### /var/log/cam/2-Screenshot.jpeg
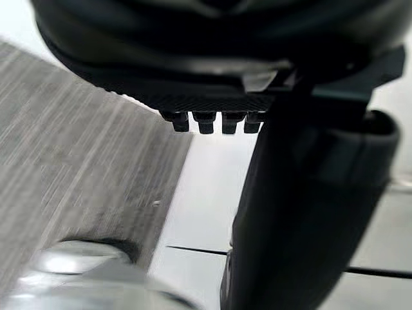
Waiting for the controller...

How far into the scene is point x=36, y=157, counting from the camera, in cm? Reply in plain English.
The depth is 51.2 cm.

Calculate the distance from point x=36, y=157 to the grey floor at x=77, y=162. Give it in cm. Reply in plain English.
Looks like 9.4 cm.

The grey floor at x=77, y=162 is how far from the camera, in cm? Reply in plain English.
The grey floor at x=77, y=162 sits about 55.2 cm away.

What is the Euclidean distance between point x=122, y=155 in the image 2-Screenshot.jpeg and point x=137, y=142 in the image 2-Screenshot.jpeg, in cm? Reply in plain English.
About 6.3 cm.

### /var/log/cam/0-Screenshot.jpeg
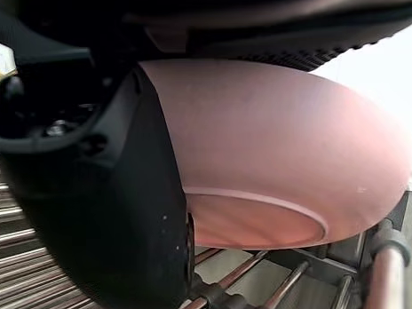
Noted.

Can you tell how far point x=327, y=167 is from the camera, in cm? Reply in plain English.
8.1 cm or so.

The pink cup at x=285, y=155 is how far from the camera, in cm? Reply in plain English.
The depth is 7.7 cm.

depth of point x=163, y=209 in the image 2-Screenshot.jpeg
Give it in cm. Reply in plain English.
Its depth is about 62.1 cm.

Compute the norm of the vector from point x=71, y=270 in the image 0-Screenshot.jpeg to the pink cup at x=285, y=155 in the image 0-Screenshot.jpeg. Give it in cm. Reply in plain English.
Roughly 6.1 cm.

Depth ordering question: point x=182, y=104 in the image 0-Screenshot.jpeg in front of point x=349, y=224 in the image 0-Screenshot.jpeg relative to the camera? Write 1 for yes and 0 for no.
1

